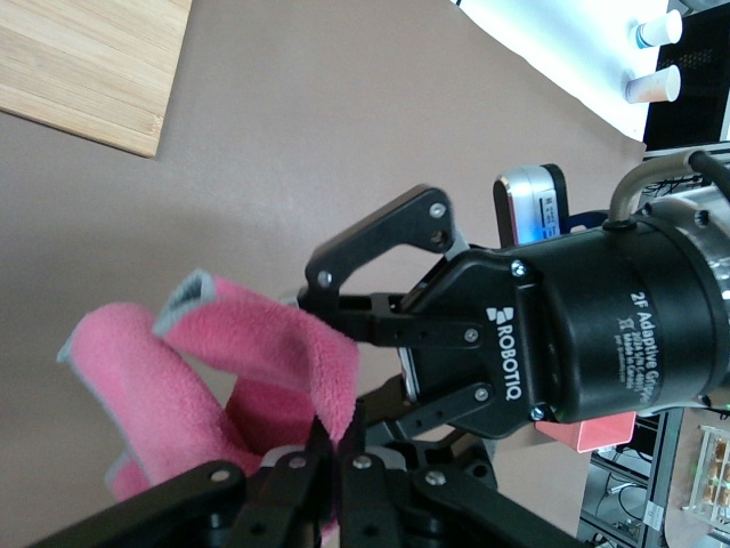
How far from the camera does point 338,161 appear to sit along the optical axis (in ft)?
1.932

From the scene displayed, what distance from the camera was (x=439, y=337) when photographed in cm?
17.5

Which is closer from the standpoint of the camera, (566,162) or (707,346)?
(707,346)

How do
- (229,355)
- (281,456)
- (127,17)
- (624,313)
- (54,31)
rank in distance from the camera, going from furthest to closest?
(127,17) > (54,31) > (624,313) > (229,355) > (281,456)

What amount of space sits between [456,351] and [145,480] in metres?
0.123

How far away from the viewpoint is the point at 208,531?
0.345ft

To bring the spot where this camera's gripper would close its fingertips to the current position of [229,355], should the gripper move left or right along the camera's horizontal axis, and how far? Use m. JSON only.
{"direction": "left", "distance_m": 0.037}

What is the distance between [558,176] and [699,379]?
120mm

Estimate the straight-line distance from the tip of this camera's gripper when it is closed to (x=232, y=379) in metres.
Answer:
0.333

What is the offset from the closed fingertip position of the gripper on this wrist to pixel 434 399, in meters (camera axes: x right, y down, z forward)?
(0.037, -0.013, 0.018)

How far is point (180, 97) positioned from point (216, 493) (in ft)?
1.526

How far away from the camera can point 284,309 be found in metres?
0.156

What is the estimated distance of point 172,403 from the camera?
0.143 meters

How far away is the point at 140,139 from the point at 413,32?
0.418 m

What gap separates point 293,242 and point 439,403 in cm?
41.2

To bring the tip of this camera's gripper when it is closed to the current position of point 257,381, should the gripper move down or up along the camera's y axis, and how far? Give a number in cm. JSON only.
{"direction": "up", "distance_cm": 2.6}

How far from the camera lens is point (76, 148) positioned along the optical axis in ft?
1.368

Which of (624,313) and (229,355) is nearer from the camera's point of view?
(229,355)

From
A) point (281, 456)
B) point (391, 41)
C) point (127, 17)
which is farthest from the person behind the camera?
point (391, 41)

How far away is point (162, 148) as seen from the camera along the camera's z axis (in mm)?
460

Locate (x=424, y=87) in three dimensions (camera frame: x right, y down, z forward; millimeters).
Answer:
(85, -289, 664)

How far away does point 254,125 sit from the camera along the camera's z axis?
0.516 metres

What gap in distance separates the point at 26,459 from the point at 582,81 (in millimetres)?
1076

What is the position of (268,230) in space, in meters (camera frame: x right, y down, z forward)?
(-0.122, -0.060, 0.540)

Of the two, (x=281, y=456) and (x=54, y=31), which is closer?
(x=281, y=456)

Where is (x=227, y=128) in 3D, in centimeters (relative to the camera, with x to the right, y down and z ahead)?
(-16.0, -17.0, 49.8)

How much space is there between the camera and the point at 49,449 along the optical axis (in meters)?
0.429
